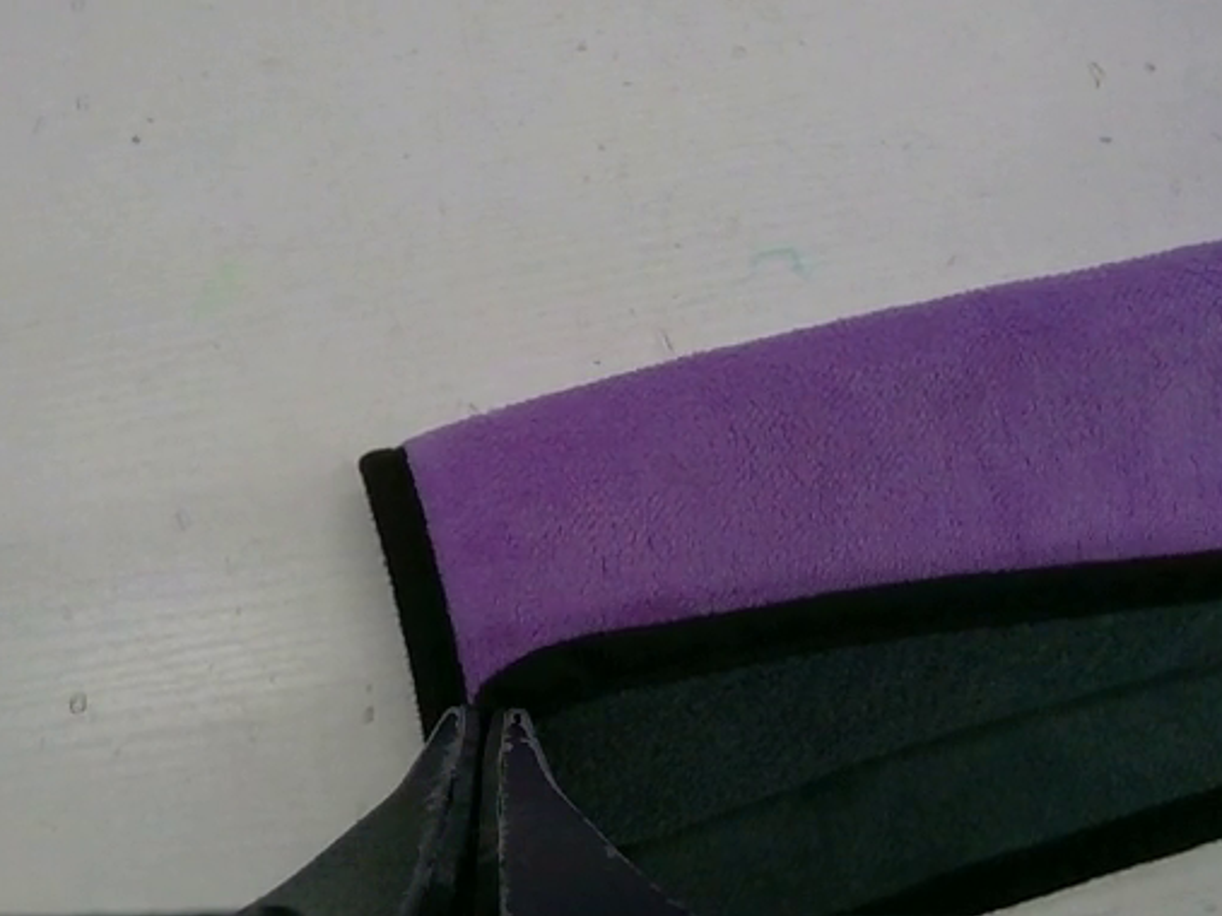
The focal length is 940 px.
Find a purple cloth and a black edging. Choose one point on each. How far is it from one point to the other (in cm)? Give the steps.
Purple cloth: pixel (1102, 413), depth ≈ 21.1 cm
Black edging: pixel (386, 471), depth ≈ 20.8 cm
Offset across the image ≈ 16.2 cm
Depth offset = 21.1 - 20.8 = 0.3 cm
Distance = √(offset across the image² + depth offset²) = √(16.2² + 0.3²) = 16.2 cm
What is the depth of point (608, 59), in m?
0.249
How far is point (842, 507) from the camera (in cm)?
20.6
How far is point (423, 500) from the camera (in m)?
0.201
